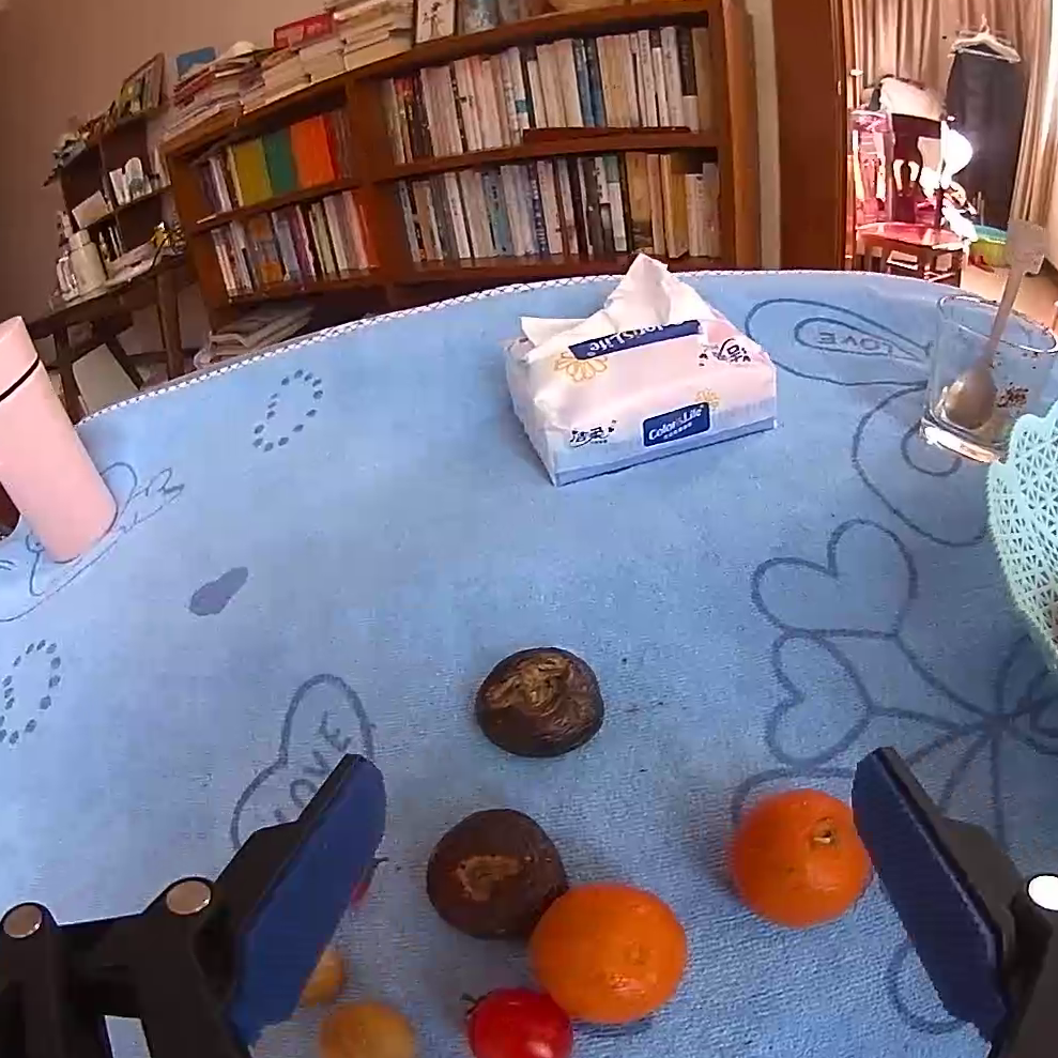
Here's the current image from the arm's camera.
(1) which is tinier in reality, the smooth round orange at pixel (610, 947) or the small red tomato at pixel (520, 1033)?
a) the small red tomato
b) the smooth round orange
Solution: a)
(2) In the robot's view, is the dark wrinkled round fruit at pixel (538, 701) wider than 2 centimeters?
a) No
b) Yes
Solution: b)
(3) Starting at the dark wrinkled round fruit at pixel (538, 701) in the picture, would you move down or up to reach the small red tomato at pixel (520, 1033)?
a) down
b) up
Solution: a)
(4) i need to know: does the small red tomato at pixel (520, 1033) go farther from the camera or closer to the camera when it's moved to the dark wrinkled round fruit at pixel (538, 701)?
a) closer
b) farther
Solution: b)
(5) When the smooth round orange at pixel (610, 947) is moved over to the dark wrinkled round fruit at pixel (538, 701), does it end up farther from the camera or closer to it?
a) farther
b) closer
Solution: a)
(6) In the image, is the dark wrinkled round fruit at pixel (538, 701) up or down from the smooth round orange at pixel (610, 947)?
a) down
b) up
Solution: b)
